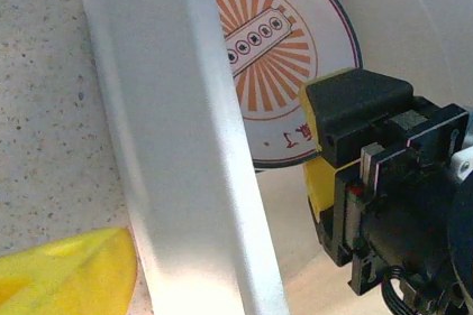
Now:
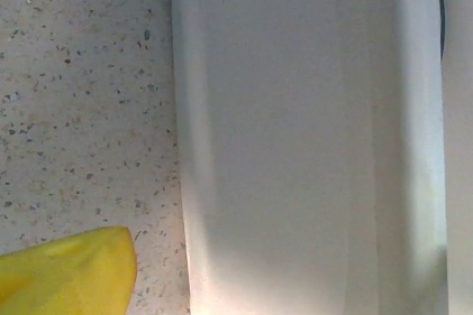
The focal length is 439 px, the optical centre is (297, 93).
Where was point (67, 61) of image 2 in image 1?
[18, 127]
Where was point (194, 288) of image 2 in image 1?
[153, 293]
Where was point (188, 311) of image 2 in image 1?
[152, 312]
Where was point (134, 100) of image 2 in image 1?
[78, 149]
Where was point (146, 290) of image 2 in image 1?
hidden
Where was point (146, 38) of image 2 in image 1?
[81, 98]
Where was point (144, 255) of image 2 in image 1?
hidden
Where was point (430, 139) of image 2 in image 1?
[232, 131]
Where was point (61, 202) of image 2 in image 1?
[30, 239]
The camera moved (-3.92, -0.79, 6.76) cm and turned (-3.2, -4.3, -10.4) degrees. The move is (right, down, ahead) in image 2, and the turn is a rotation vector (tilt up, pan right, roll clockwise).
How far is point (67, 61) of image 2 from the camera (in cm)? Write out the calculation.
Same point in image 1: (18, 127)
Lens distortion: small
With the camera's turn undone = (18, 127) rotated by (3.2, 4.3, 10.4) degrees = (63, 56)
Parallax in y = 56 - 61 = -5 px, too small to triangulate
Depth ~ 20.9 cm
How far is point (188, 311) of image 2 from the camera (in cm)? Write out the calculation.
Same point in image 1: (152, 312)
Lens distortion: small
With the camera's turn undone = (152, 312) rotated by (3.2, 4.3, 10.4) degrees = (158, 252)
Parallax in y = 252 - 311 = -59 px
Pixels from centre = 252 - 93 = 159 px
Depth = (focal length * move down - pixels from centre * move ahead) / parallax = (439 * (-0.79) - 159 * 6.76) / (-59) = (-346.81 - 1074.84) / (-59) = -1421.65 / (-59) = 24.1 cm
